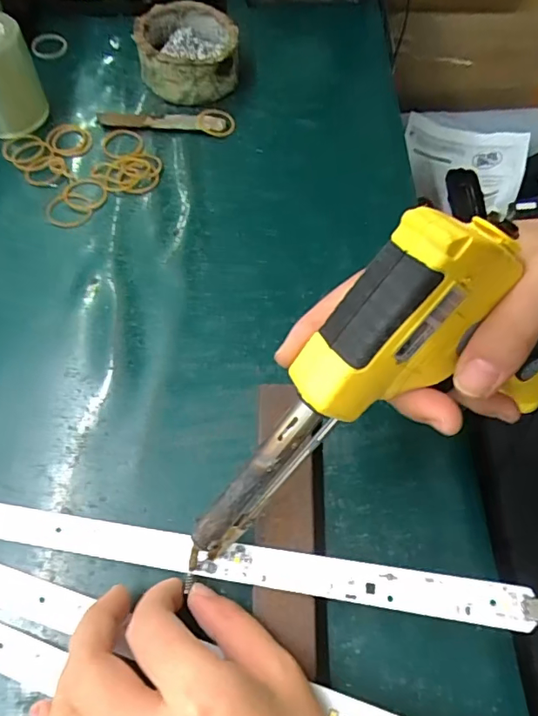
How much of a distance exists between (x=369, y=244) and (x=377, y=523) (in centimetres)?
19.5

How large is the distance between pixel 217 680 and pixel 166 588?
0.205 feet

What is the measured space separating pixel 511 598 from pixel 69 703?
0.591 ft

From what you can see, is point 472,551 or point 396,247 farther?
point 472,551

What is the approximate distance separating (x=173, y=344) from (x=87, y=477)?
94 mm

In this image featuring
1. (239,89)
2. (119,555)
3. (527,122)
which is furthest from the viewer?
(527,122)

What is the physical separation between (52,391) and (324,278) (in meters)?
0.187

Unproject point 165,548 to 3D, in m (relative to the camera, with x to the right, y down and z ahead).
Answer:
(-0.052, 0.096, 0.254)

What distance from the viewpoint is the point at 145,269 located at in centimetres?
35.0

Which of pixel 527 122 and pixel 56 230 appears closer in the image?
pixel 56 230

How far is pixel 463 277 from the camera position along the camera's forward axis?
0.174 metres

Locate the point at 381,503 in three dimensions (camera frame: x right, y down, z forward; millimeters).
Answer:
(61, 79, 273)

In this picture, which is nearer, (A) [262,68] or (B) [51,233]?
(B) [51,233]

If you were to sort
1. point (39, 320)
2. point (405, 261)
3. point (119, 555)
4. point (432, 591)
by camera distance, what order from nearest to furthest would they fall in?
point (405, 261) < point (432, 591) < point (119, 555) < point (39, 320)

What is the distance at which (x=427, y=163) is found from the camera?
3.029 feet

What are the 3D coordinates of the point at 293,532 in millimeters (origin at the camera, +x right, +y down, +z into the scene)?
(12, 87, 250)

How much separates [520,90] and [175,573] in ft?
4.006

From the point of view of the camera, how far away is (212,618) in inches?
8.81

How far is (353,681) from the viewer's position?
23.5 centimetres

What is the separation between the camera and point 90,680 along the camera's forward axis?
0.182 meters

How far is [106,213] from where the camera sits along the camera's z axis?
37.6 cm

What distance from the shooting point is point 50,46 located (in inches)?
19.28

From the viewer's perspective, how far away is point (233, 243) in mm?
361
